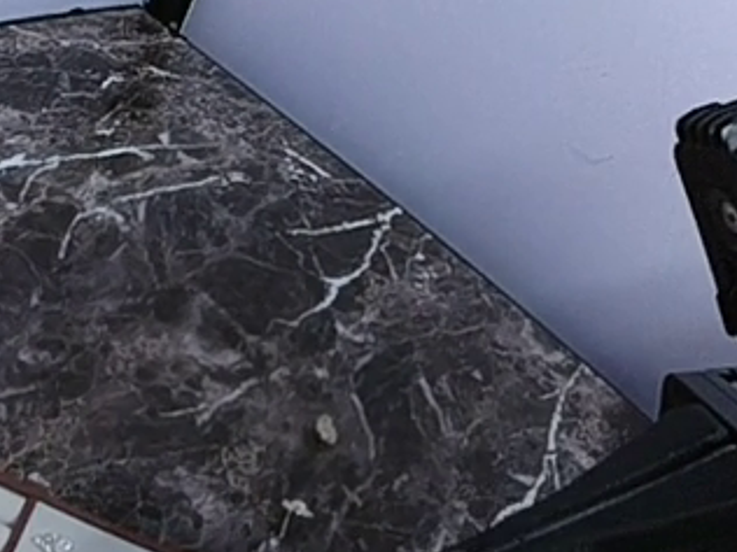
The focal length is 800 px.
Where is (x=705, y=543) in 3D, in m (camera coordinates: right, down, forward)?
(0.073, 0.056, 0.156)

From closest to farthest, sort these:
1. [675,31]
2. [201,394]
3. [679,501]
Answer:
[679,501] < [201,394] < [675,31]

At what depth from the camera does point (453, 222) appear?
65.8cm

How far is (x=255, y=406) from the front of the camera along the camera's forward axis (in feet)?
1.254

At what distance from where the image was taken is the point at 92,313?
0.376 meters

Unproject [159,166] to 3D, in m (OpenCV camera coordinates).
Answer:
(-0.131, -0.071, 0.494)

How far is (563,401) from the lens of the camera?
508mm

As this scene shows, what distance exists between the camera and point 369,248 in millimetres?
535

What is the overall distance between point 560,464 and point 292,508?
0.191 meters

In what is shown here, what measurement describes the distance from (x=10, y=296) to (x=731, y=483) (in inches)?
12.74

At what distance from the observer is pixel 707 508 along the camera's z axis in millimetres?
155

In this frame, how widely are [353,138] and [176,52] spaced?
168 millimetres

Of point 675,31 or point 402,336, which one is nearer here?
point 402,336

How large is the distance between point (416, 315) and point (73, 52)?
31.6cm

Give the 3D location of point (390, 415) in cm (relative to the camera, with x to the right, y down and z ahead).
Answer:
(1.2, 7.5, 42.3)

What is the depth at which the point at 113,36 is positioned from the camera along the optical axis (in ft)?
1.951

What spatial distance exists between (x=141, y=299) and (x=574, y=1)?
1.230 feet

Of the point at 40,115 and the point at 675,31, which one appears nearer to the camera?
the point at 40,115

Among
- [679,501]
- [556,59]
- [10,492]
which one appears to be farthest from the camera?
[556,59]

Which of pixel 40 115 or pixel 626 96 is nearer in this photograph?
pixel 40 115

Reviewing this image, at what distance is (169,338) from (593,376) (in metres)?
0.307

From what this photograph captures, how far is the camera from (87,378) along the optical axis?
1.136 feet

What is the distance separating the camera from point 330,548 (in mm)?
340
